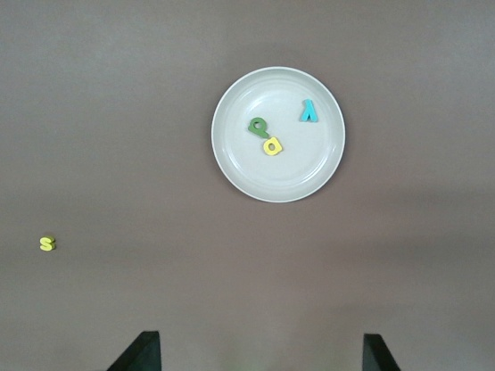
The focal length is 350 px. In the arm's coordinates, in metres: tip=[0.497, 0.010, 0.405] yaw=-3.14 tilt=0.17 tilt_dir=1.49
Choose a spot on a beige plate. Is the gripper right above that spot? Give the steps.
Beige plate: at (294, 174)
Going straight down, the gripper lands at: (281, 182)
Gap right in the image ≈ 0.021 m
Gap up in the image ≈ 0.013 m
Image right, in the arm's axes = (cos(yaw), sin(yaw)) = (cos(-3.14), sin(-3.14)) = (-1.000, -0.002)
Image up, in the arm's axes = (-sin(yaw), cos(yaw)) = (0.002, -1.000)
Move = gap right × image right + gap up × image up = 0.021 × (-1.000, -0.002) + 0.013 × (0.002, -1.000) = (-0.021, -0.013) m
New position = tip + move = (0.497, 0.010) + (-0.021, -0.013) = (0.476, -0.003) m
Distance to move = √((-0.021)² + (-0.013)²) = 0.025 m
Lined up (within 0.02 m)? 0.025 ≥ 0.02, so no
